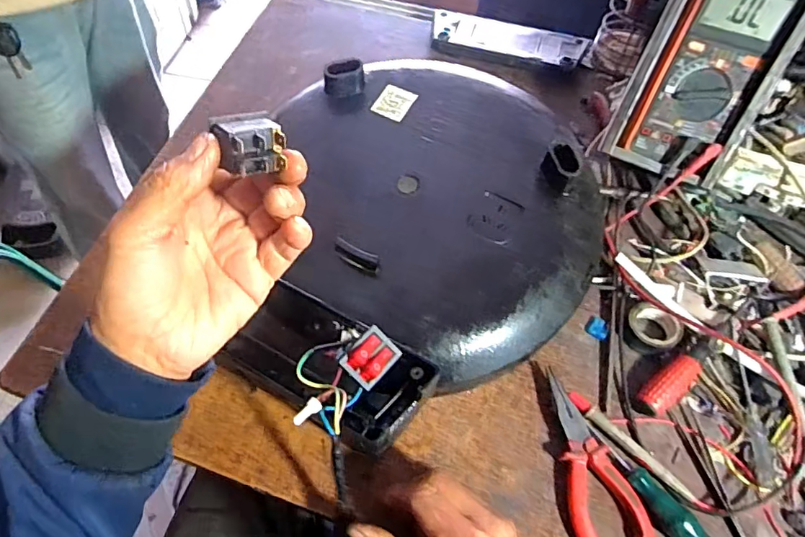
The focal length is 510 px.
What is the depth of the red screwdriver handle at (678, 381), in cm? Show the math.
Edge pixels: (713, 341), (641, 413)
Physical size ≈ 8.2 cm
Size in the image = √((713 - 641)² + (413 - 341)²) = 102 px
Distance from the camera = focal length · physical size / size in the image = 510 · 8.2 / 102 = 41.0 cm
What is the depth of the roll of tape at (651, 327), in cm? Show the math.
Edge pixels: (627, 327), (684, 328)
Physical size ≈ 4.8 cm
Size in the image = √((684 - 627)² + (328 - 327)²) = 57 px
Distance from the camera = focal length · physical size / size in the image = 510 · 4.8 / 57 = 42.9 cm
